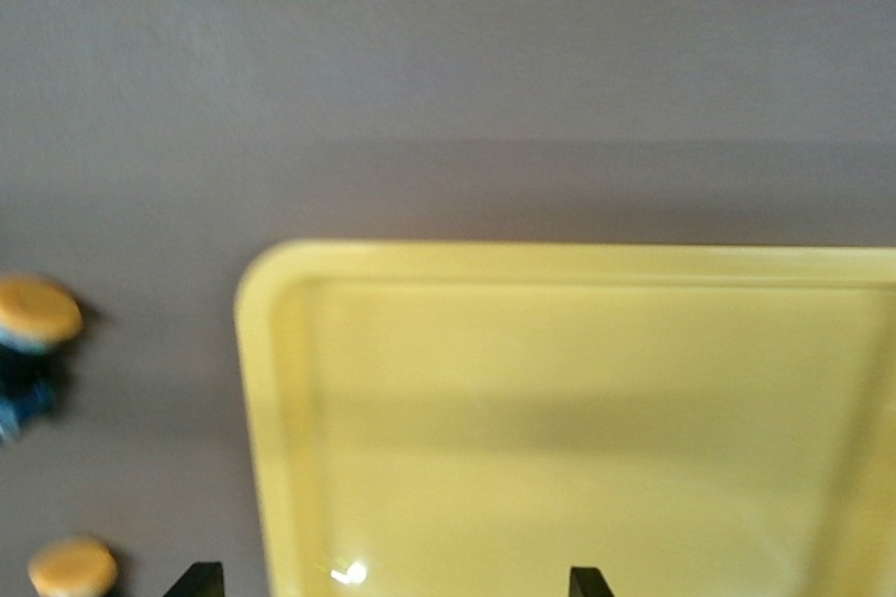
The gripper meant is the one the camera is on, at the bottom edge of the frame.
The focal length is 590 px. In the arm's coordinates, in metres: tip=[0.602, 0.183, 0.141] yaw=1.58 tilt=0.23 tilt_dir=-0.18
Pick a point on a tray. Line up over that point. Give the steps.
Tray: at (590, 455)
Where the gripper would land: (429, 388)
Error right in the image ≈ 0.085 m
Error up in the image ≈ -0.038 m
Image right, in the arm's axes = (cos(yaw), sin(yaw)) = (cos(1.58), sin(1.58)) = (-0.009, 1.000)
Image up, in the arm's axes = (-sin(yaw), cos(yaw)) = (-1.000, -0.009)
Move = error right × image right + error up × image up = 0.085 × (-0.009, 1.000) + (-0.038) × (-1.000, -0.009) = (0.037, 0.085) m
New position = tip + move = (0.602, 0.183) + (0.037, 0.085) = (0.639, 0.268) m
Distance to move = √(0.037² + 0.085²) = 0.093 m
Lined up to begin with (within 0.02 m)? 0.093 ≥ 0.02, so no
